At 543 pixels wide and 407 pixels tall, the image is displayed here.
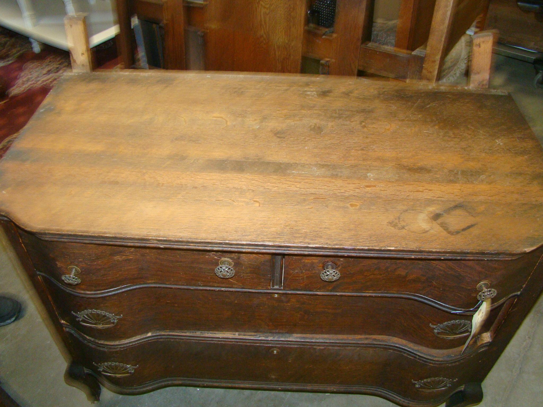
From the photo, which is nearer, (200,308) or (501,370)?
(200,308)

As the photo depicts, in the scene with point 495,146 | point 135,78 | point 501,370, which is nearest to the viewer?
point 495,146

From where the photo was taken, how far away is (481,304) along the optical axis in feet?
3.81

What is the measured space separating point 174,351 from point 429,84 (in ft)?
3.75

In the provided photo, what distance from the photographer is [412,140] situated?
1.26 meters

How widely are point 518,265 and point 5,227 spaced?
1201 millimetres

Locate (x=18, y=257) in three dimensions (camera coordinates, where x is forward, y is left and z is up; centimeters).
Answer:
(116, 63, -13)

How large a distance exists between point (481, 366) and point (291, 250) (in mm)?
807

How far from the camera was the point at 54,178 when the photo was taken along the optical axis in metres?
1.12

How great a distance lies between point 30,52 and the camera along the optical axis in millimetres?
2105

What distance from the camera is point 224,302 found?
1270 mm

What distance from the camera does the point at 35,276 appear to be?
1.21 meters

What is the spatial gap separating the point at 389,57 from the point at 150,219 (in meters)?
1.07

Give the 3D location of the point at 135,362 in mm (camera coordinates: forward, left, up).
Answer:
(1387, 406, -472)

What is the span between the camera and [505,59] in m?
3.36

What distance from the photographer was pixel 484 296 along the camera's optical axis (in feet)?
3.67

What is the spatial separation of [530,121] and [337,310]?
2201 millimetres

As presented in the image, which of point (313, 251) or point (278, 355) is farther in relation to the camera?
point (278, 355)

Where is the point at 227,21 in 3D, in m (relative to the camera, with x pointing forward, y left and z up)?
(1.76, 0.17, 0.69)

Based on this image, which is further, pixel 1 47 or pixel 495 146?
pixel 1 47

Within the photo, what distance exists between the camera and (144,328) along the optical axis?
1.33 meters

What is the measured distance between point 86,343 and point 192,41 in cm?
119

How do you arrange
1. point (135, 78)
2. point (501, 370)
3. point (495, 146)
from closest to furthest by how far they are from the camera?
point (495, 146)
point (135, 78)
point (501, 370)
